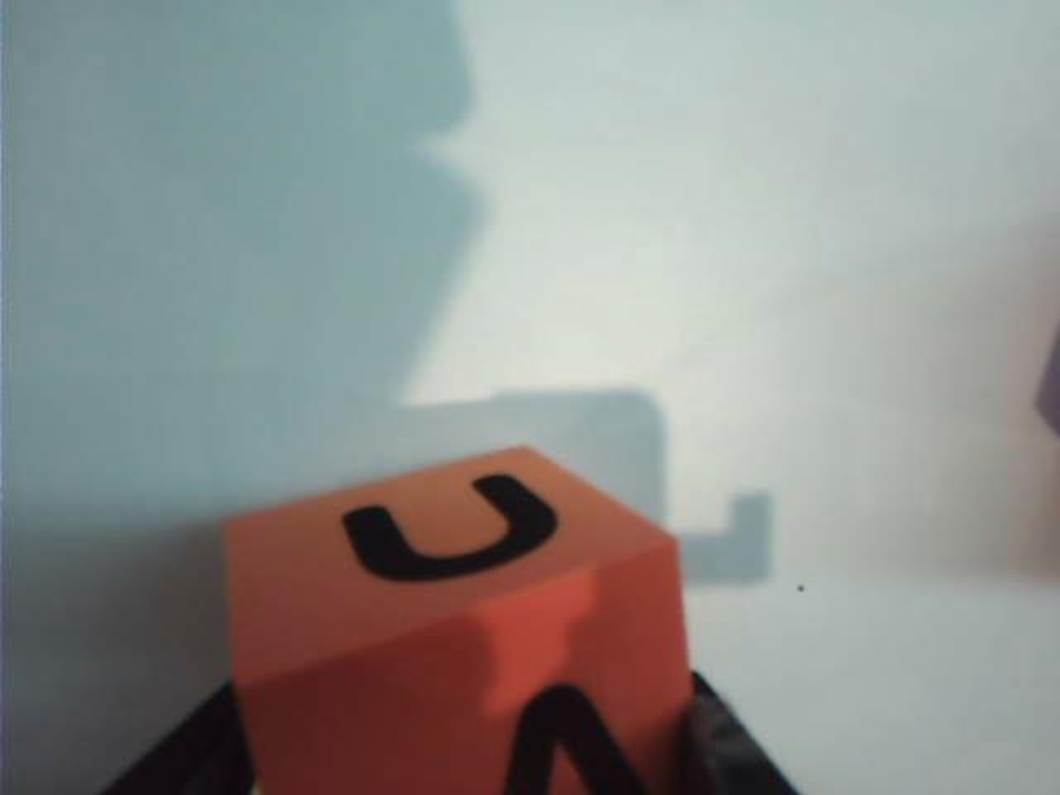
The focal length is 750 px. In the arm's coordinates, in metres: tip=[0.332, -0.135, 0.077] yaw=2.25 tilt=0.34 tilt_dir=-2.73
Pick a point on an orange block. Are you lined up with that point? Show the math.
Orange block: at (448, 625)
Going straight down, the gripper lands at: (470, 700)
Offset right in the picture ≈ -0.002 m
Offset up in the picture ≈ 0.016 m
Picture right, in the arm's axes = (cos(yaw), sin(yaw)) = (cos(2.25), sin(2.25)) = (-0.628, 0.778)
Picture up, in the arm's axes = (-sin(yaw), cos(yaw)) = (-0.778, -0.628)
Move = offset right × picture right + offset up × picture up = -0.002 × (-0.628, 0.778) + 0.016 × (-0.778, -0.628) = (-0.011, -0.012) m
New position = tip + move = (0.332, -0.135) + (-0.011, -0.012) = (0.321, -0.147) m
Distance to move = √((-0.011)² + (-0.012)²) = 0.016 m
Lined up (within 0.02 m)? 0.016 < 0.02, so yes
